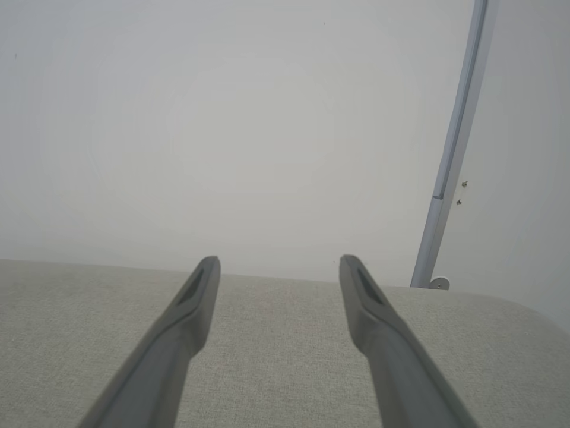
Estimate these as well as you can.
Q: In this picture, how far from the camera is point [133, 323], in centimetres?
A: Approximately 32.9 centimetres.
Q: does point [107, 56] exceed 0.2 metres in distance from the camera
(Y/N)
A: Y
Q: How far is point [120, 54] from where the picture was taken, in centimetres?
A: 46.2 centimetres or so.
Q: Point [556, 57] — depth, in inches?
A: I'd estimate 19.2 inches.
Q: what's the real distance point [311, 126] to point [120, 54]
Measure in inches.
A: Just about 13.3 inches.
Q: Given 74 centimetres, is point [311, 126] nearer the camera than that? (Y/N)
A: Y
